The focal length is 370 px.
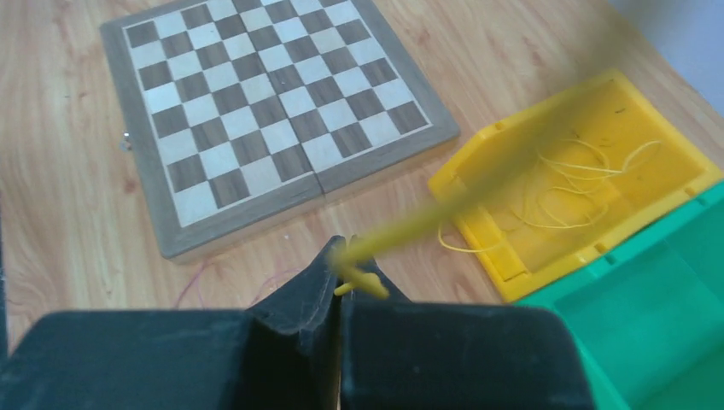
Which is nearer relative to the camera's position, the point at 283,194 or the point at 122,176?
the point at 283,194

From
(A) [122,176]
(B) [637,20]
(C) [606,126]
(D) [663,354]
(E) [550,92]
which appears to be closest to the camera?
(D) [663,354]

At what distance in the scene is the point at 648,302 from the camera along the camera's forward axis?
0.309m

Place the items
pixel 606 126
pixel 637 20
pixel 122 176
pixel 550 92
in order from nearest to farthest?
pixel 606 126
pixel 122 176
pixel 550 92
pixel 637 20

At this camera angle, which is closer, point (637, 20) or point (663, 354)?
point (663, 354)

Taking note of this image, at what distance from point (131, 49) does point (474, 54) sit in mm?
374

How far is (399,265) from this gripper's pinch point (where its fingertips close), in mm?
182

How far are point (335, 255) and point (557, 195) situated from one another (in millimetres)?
304

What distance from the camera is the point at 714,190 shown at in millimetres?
265

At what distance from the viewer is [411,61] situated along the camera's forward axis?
381 millimetres

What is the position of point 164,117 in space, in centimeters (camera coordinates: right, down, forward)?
(-18.7, -8.2, 35.1)

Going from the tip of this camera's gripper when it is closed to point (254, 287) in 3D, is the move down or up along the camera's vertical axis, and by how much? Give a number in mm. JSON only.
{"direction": "down", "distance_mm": 54}

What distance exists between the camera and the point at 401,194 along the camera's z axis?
0.349 m

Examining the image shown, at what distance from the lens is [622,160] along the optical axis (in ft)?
1.087

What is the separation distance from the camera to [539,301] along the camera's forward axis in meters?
0.265

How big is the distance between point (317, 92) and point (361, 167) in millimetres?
94

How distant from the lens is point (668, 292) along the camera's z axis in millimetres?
312

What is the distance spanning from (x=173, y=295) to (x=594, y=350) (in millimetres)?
352

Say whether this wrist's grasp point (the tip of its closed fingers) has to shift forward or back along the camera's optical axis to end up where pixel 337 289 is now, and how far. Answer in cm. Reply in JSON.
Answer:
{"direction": "back", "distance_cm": 5.4}

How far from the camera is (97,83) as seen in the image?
1.299 ft

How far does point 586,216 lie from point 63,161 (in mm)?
508

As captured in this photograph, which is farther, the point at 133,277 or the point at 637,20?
the point at 637,20

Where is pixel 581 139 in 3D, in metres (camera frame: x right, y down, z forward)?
(0.223, -0.063, 0.362)

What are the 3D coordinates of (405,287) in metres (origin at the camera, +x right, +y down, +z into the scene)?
(0.041, 0.073, 0.315)

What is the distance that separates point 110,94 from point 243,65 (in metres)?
0.152

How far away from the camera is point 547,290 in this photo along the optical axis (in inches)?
10.29

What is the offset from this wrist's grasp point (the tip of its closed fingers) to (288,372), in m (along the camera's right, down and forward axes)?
(-0.004, 0.007, -0.095)
